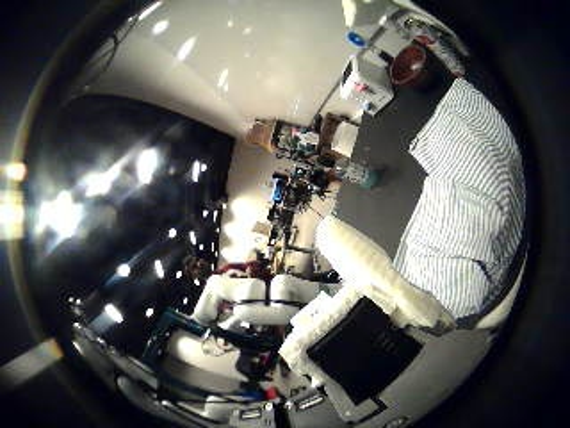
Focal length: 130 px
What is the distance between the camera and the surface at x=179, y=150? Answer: 9.8 feet
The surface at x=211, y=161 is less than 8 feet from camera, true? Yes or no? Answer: No
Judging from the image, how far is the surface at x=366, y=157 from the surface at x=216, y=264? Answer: 27.2 feet
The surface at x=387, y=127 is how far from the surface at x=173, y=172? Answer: 14.1 feet
